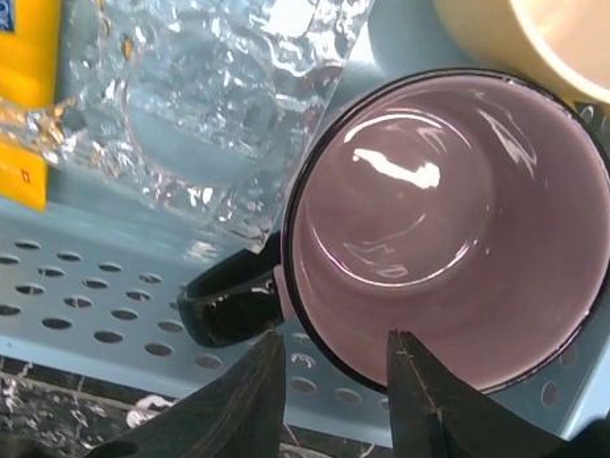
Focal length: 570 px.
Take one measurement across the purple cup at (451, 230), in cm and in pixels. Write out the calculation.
Real size ~ 8.2 cm
Endpoints: (334, 363), (564, 104)
Apparent size = sqrt((564 - 334)**2 + (363 - 104)**2) = 346 px
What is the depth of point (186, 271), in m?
0.225
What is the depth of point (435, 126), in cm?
17.0
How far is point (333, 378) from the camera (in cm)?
18.6
